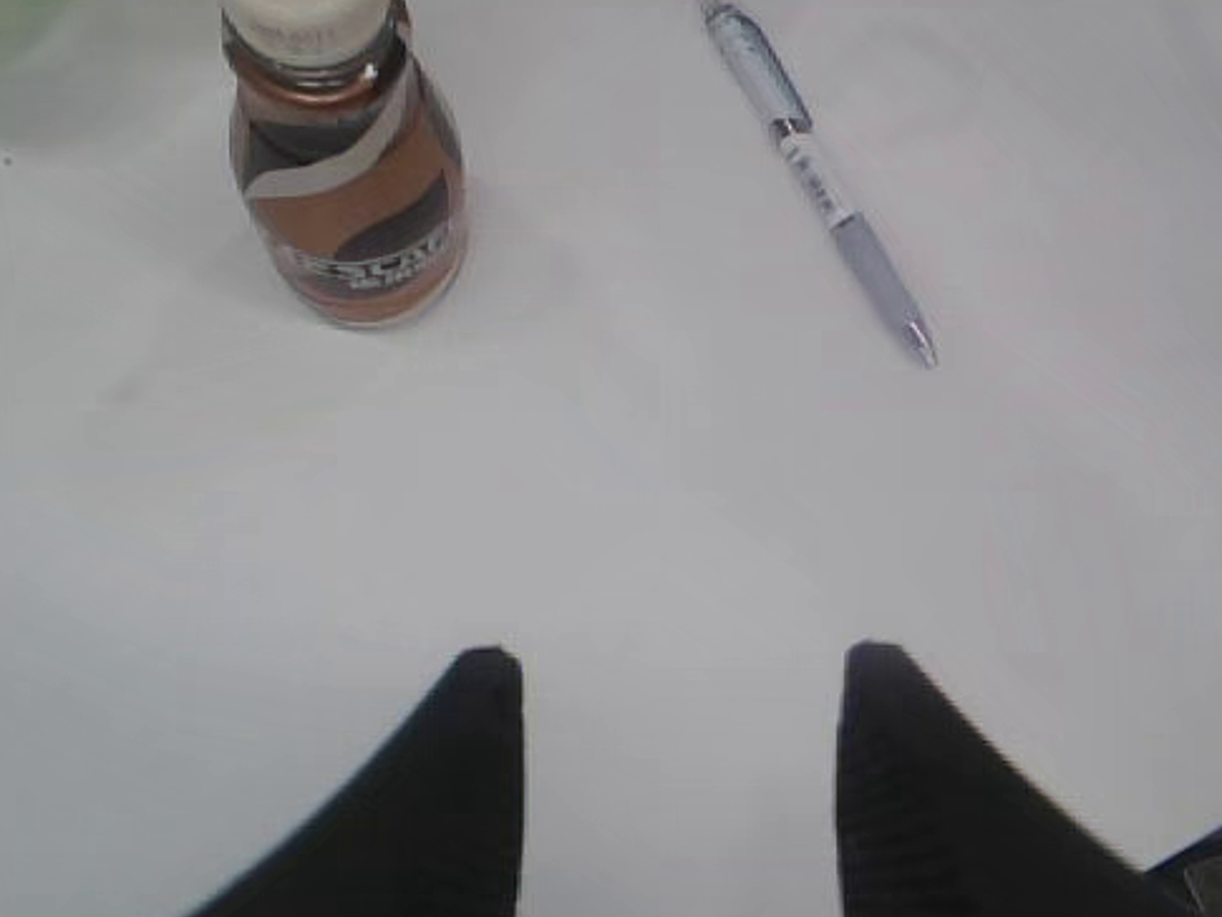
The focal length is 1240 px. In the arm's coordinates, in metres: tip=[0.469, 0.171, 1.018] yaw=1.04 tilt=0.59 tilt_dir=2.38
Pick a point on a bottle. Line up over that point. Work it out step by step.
Bottle: pixel (343, 142)
Going straight down, the gripper lands at: (542, 689)
Error right in the image ~ -0.054 m
Error up in the image ~ 0.121 m
Image right, in the arm's axes = (cos(yaw), sin(yaw)) = (cos(1.04), sin(1.04)) = (0.506, 0.862)
Image up, in the arm's axes = (-sin(yaw), cos(yaw)) = (-0.862, 0.506)
Move = error right * image right + error up * image up = -0.054 * (0.506, 0.862) + 0.121 * (-0.862, 0.506) = (-0.132, 0.015) m
New position = tip + move = (0.469, 0.171) + (-0.132, 0.015) = (0.337, 0.186) m
Distance to move = sqrt((-0.132)**2 + 0.015**2) = 0.133 m
Lined up before moving (within 0.02 m)? 0.133 >= 0.02, so no
